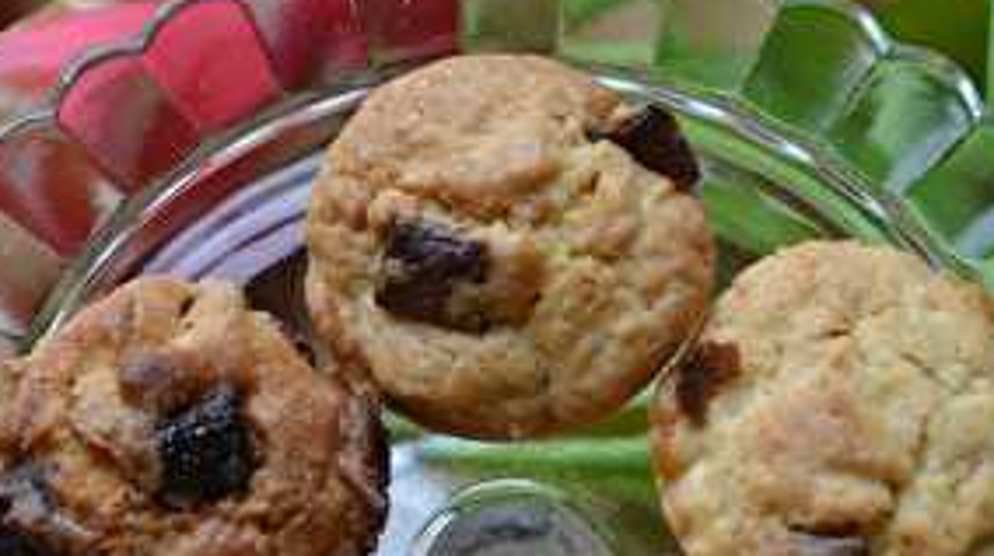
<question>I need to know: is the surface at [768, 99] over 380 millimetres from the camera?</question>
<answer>yes</answer>
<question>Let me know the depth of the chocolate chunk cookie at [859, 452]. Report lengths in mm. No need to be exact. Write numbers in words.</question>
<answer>four hundred forty-nine millimetres</answer>
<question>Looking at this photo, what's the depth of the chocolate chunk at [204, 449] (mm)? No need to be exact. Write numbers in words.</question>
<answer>four hundred sixty millimetres</answer>
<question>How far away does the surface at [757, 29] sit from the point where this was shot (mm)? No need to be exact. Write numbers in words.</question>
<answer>five hundred eleven millimetres</answer>
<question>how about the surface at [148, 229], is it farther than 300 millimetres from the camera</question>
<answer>yes</answer>
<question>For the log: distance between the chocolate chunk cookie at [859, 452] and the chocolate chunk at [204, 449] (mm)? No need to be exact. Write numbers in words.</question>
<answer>one hundred two millimetres</answer>
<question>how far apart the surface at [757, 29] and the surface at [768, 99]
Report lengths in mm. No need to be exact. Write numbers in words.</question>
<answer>thirteen millimetres</answer>
